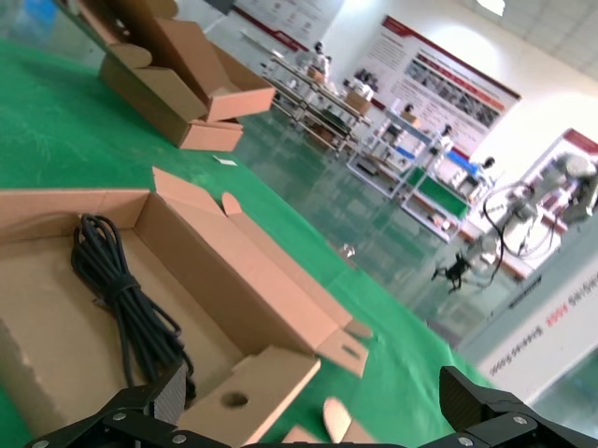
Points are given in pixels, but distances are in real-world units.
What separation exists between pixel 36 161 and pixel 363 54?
22.467ft

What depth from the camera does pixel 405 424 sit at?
1.304ft

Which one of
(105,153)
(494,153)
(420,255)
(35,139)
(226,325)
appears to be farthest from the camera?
(494,153)

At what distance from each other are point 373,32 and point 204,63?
6.714 meters

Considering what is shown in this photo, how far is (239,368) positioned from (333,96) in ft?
20.917

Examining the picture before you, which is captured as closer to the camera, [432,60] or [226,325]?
[226,325]

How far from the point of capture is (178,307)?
344 mm

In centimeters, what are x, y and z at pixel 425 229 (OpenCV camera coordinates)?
(188.8, 5.4, 553.2)

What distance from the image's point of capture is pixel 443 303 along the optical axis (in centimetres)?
318.7

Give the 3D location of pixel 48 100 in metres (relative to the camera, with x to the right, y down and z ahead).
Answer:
(-0.357, -0.177, 0.511)

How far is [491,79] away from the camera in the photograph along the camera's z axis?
5651 millimetres

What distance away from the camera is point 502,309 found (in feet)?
4.812

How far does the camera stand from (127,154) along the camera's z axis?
0.521m

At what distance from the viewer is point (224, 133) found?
72.6 centimetres

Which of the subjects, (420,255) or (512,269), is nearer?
(420,255)

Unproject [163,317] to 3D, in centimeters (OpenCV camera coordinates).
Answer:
(-10.8, 7.3, 28.9)

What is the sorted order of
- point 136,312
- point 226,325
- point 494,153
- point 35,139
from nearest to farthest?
point 136,312 → point 226,325 → point 35,139 → point 494,153

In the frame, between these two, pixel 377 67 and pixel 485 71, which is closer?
pixel 485 71

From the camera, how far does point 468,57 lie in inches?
226.64

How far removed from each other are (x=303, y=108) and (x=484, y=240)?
17.019 feet

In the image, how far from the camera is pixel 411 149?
5745mm

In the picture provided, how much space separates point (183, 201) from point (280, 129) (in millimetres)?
5153

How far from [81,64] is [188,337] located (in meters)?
0.653
